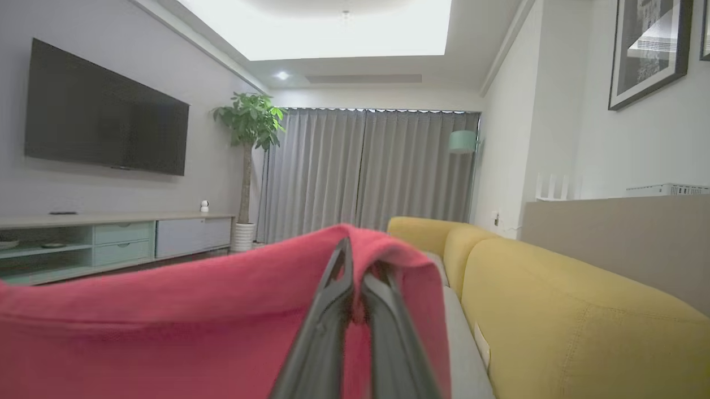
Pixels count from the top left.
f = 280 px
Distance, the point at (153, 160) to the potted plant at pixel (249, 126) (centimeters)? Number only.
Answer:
118.0
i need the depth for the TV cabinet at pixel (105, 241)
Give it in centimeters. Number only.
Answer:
188.8
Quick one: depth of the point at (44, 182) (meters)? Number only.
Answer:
1.832
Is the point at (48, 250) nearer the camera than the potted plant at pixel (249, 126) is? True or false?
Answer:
true
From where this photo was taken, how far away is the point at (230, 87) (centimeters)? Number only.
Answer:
358.4
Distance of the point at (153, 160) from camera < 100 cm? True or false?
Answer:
false
